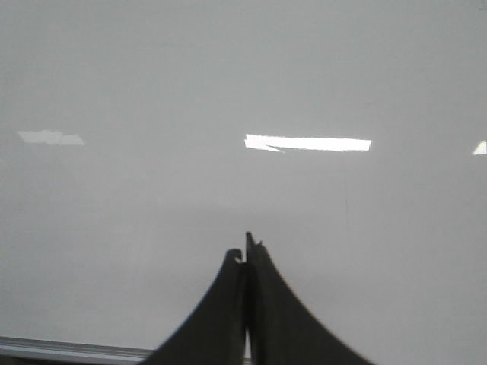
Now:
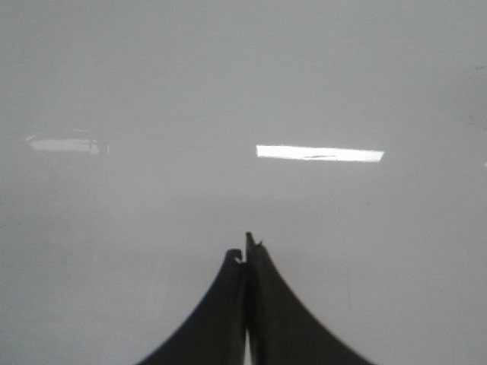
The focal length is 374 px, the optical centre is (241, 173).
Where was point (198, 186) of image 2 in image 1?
[173, 90]
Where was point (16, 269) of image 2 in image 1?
out of view
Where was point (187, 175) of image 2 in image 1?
[160, 78]
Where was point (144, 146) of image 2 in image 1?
[111, 46]
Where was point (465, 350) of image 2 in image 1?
[476, 262]
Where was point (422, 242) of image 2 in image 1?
[427, 142]
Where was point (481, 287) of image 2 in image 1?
out of view
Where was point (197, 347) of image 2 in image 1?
on the gripper
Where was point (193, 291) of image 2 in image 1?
[169, 209]
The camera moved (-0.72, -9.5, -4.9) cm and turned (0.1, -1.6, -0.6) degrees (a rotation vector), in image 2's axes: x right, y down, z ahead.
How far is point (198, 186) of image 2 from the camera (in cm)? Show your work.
Match in image 1: (173, 90)
Lens distortion: small
Without the rotation = (173, 90) rotated by (-0.1, 1.6, 0.6) degrees = (185, 90)
Shift in y = 90 - 186 = -96 px
Pixels from centre = 90 - 173 = -83 px
Depth = (focal length * move down - pixels from centre * move ahead) / shift = (374 * (-9.5) - (-83) * (-4.9)) / (-96) = (-3553 - 406.7) / (-96) = -3959.7 / (-96) = 41.2 cm
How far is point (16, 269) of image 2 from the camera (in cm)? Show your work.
Match in image 1: out of view, so can't triangulate
Depth by eye ~ 44.2 cm
